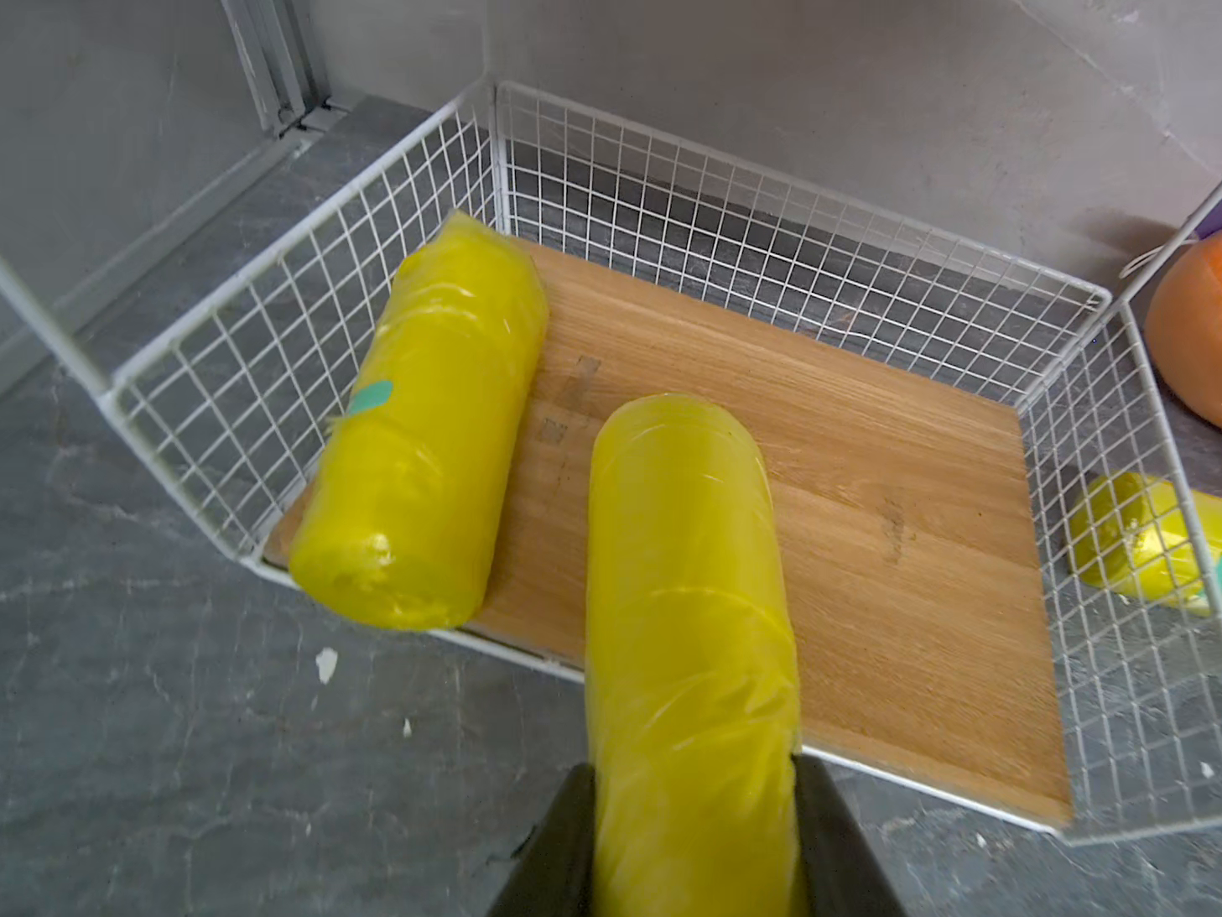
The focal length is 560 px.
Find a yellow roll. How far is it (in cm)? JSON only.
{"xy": [392, 543], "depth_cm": 14.8}
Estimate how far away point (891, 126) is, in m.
0.376
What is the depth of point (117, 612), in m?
0.178
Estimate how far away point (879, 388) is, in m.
0.291
